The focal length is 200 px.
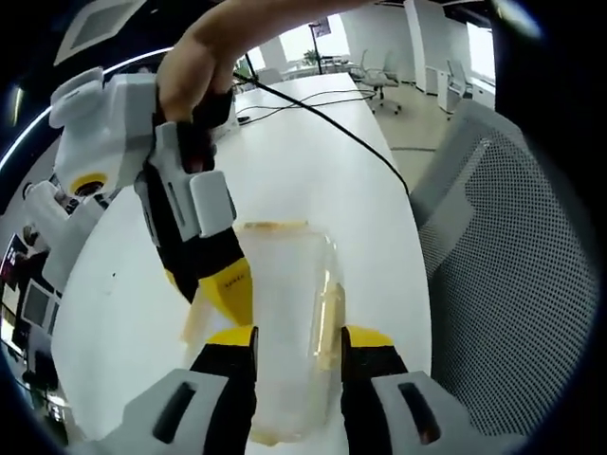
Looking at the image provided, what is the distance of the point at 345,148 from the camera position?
0.378m

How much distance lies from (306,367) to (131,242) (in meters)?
0.483

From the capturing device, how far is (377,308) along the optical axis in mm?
181

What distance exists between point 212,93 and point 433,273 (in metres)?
0.298

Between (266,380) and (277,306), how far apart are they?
0.082m

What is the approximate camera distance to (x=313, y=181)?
12.87 inches

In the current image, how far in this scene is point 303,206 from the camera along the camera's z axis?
0.293m

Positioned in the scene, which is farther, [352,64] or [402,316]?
[352,64]

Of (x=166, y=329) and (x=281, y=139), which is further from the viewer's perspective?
(x=281, y=139)

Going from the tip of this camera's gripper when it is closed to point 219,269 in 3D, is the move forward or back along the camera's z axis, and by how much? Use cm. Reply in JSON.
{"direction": "back", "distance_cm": 2.5}

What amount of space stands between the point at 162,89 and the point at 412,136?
8.097 ft

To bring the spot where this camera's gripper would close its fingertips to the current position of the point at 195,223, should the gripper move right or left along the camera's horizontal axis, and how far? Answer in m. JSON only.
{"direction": "left", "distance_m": 0.049}

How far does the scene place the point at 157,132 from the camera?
0.073 meters

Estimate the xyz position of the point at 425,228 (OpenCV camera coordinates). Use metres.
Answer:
(0.177, -0.008, 0.245)

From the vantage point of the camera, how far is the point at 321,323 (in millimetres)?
184

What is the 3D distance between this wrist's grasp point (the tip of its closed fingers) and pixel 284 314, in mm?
83

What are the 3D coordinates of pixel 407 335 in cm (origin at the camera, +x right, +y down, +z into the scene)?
(10.3, 9.7, 15.5)

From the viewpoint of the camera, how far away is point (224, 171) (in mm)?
432

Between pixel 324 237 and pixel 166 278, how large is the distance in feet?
0.838

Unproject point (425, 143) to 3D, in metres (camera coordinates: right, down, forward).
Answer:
(1.383, -1.002, 1.739)

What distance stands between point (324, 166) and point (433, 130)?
259.0 centimetres

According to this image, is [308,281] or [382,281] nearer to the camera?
[382,281]

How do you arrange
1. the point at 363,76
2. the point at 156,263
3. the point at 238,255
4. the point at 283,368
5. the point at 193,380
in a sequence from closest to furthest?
the point at 193,380, the point at 238,255, the point at 283,368, the point at 156,263, the point at 363,76

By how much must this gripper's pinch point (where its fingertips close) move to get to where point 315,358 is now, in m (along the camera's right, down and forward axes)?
(0.017, 0.067, 0.039)

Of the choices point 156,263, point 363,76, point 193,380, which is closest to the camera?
point 193,380

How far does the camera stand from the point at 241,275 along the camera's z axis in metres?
0.108

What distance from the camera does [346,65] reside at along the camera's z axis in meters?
2.161
